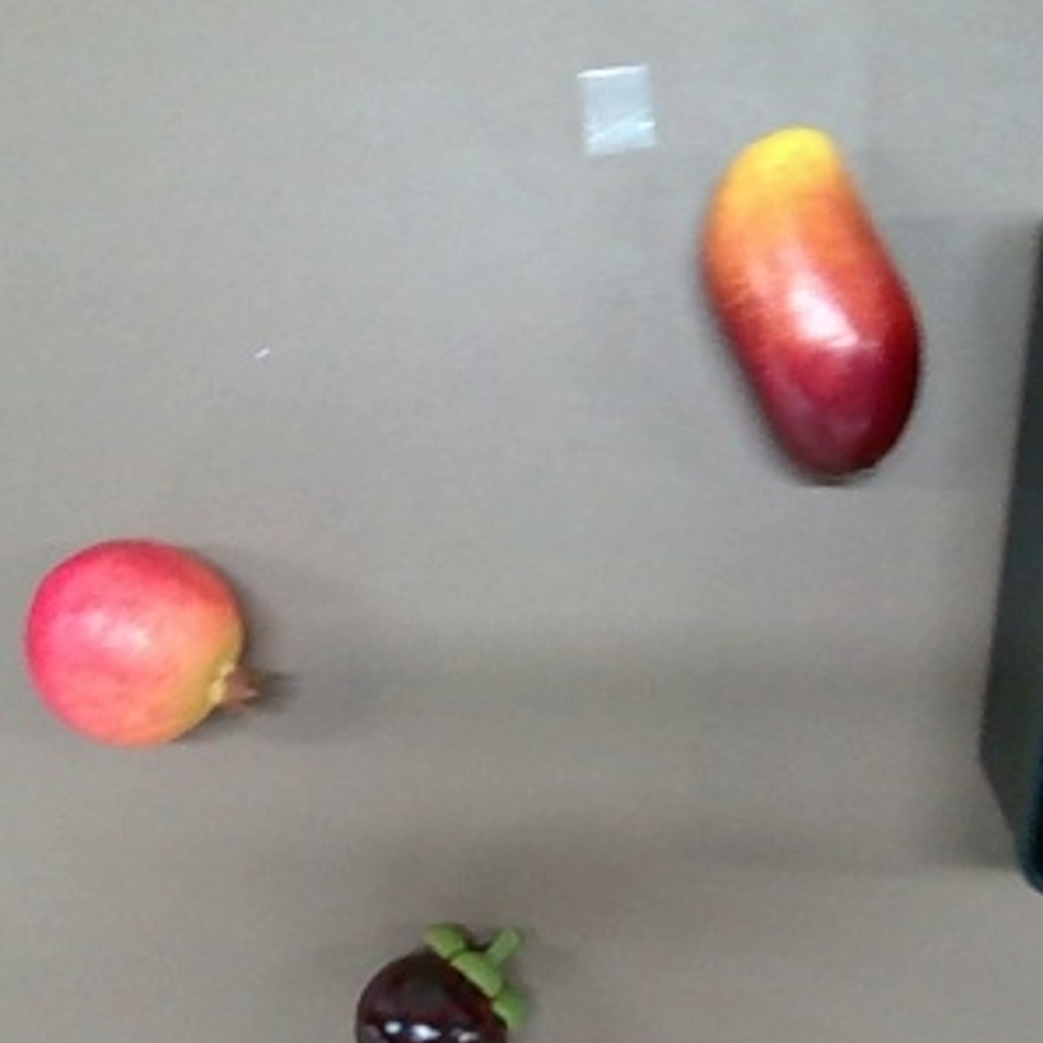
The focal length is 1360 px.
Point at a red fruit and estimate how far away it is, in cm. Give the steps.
Pixel: (134, 638)
Edge pixels: (40, 688), (231, 592)
Size in the image = sqrt((231 - 40)**2 + (688 - 592)**2) = 214 px
Real size ~ 7.7 cm
Distance = focal length * real size / size in the image = 1360 * 7.7 / 214 = 48.9 cm
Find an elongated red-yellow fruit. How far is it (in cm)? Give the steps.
Pixel: (803, 278)
Edge pixels: (741, 151), (883, 455)
Size in the image = sqrt((883 - 741)**2 + (455 - 151)**2) = 336 px
Real size ~ 11.7 cm
Distance = focal length * real size / size in the image = 1360 * 11.7 / 336 = 47.4 cm
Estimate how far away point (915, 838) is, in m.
0.55
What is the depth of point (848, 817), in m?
0.55
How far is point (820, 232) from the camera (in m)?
0.46
